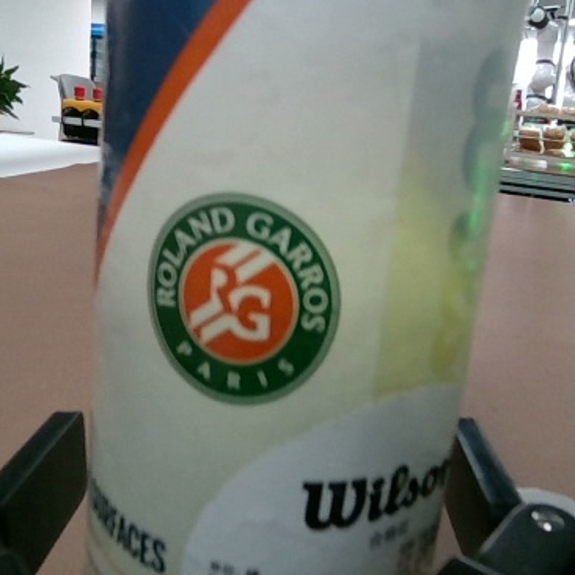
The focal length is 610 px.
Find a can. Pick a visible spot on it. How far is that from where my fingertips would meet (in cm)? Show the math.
Where the fingertips would meet: pixel (264, 450), depth ≈ 16.4 cm
Can: pixel (318, 5), depth ≈ 7.6 cm
Ahead = object depth − fingertip depth = 7.6 − 16.4 = -8.8 cm
Right of the fingertips ≈ 1.2 cm
Down from the fingertips ≈ -8.9 cm
Total distance = √(ahead² + right² + down²) = √((-8.8)² + 1.2² + (-8.9)²) = 12.6 cm
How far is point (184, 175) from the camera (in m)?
0.084
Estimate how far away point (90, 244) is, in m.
0.535
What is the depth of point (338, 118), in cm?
7.9
